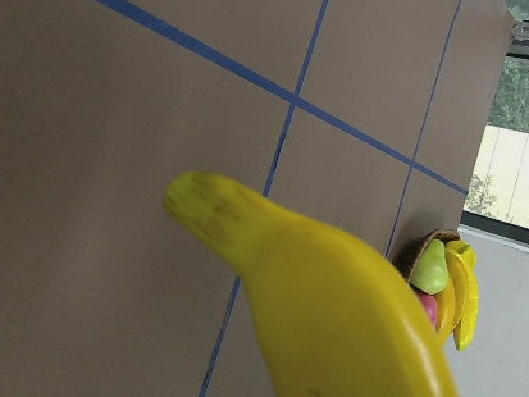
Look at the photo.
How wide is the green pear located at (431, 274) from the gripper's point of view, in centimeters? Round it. 5 centimeters
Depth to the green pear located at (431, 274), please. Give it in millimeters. 947 millimeters
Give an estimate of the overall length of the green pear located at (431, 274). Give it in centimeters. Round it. 8 centimeters
